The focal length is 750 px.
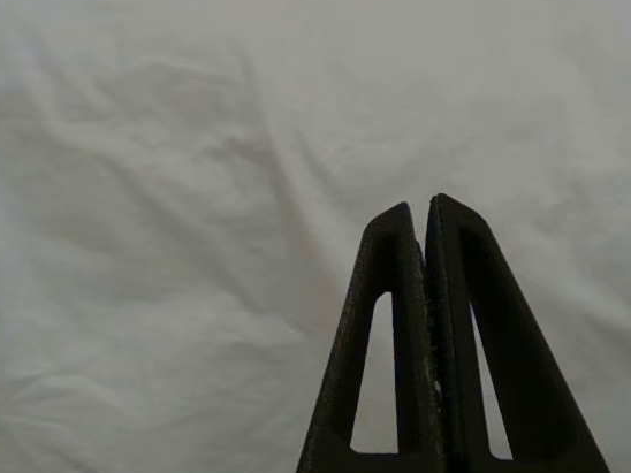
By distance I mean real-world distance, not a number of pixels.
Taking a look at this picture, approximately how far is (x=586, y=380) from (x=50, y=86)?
35.5 centimetres

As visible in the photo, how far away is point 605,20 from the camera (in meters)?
0.425

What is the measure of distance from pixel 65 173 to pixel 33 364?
121 mm

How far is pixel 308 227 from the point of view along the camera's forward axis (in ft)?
1.393

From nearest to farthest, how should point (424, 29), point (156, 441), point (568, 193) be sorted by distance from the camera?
point (568, 193), point (424, 29), point (156, 441)

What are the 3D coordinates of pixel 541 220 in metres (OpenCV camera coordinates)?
(0.124, -0.009, 0.405)

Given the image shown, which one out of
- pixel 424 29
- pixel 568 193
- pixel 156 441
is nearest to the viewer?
pixel 568 193

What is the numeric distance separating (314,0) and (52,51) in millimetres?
158

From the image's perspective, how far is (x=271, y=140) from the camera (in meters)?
0.428

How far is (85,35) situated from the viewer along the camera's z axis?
0.454 meters

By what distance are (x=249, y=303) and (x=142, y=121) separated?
12.4 cm

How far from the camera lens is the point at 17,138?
0.460m

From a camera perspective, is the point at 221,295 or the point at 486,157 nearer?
the point at 486,157

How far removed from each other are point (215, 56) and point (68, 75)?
0.089 meters

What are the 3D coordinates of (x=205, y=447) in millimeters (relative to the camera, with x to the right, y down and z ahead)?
(-69, 133, 476)

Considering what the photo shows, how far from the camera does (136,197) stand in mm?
451

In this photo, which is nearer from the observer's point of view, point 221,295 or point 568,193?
point 568,193

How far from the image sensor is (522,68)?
1.382 feet

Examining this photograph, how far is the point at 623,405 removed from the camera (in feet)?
1.381

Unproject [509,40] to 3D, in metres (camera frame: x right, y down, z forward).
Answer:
(0.112, -0.112, 0.428)

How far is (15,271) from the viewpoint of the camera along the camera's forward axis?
0.471 metres

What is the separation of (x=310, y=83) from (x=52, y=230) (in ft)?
0.593
